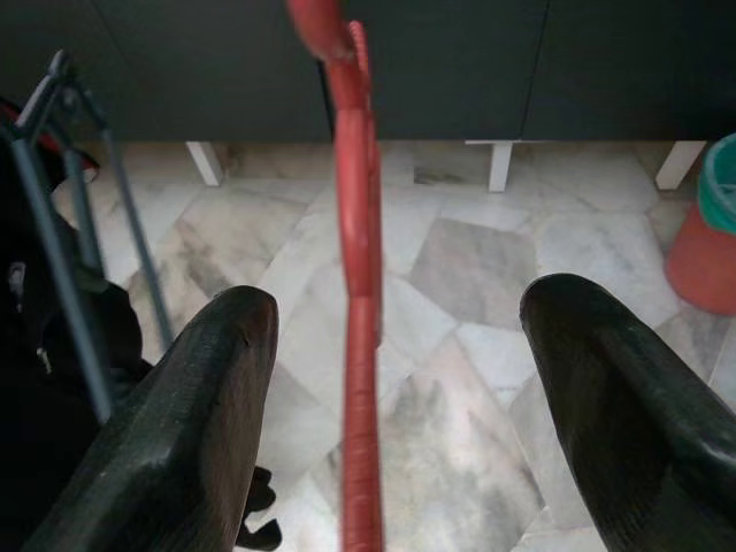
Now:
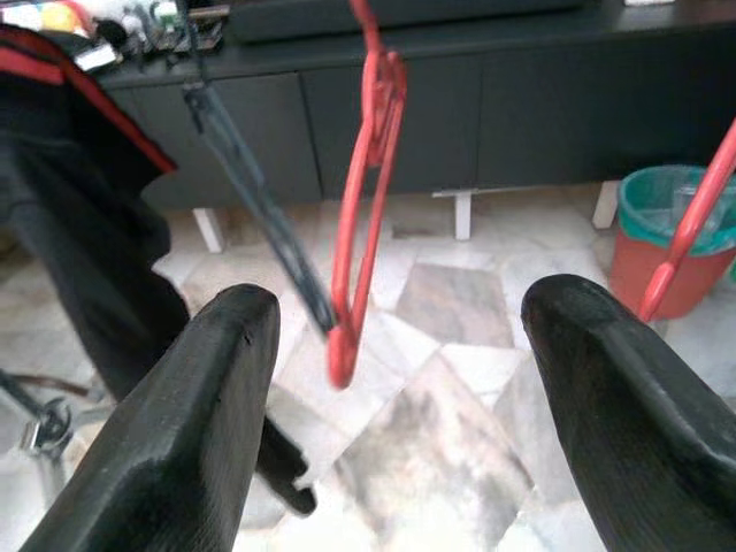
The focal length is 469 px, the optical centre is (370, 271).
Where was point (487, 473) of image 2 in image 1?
[493, 484]
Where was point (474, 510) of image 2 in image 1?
[474, 526]
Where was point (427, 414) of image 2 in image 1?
[434, 408]
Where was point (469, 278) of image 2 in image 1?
[499, 242]
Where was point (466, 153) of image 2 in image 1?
[513, 96]
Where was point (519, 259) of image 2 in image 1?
[560, 222]
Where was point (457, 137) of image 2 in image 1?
[504, 75]
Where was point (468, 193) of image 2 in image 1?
[509, 143]
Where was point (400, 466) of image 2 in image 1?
[400, 465]
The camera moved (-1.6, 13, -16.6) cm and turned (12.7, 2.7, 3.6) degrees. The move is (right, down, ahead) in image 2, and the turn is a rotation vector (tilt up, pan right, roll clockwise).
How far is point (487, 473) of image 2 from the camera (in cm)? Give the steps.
In image 1: (493, 484)
Lens distortion: small
Without the rotation = (493, 484) rotated by (-12.7, -2.7, -3.6) degrees = (503, 613)
Parallax in y = 613 − 473 = 140 px
Pixels from centre = 613 − 271 = 342 px
Depth = (focal length × move down − pixels from centre × move ahead) / parallax = (469 × 13 − 342 × (-16.6)) / 140 = (6097 − (-5677.2)) / 140 = 11774.2 / 140 = 84.1 cm
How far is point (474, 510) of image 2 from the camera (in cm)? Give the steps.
In image 1: (474, 526)
Lens distortion: small
Without the rotation = (474, 526) rotated by (-12.7, -2.7, -3.6) degrees = (488, 670)
Parallax in y = 670 − 510 = 160 px
Pixels from centre = 670 − 271 = 399 px
Depth = (focal length × move down − pixels from centre × move ahead) / parallax = (469 × 13 − 399 × (-16.6)) / 160 = (6097 − (-6623.4)) / 160 = 12720.4 / 160 = 79.5 cm
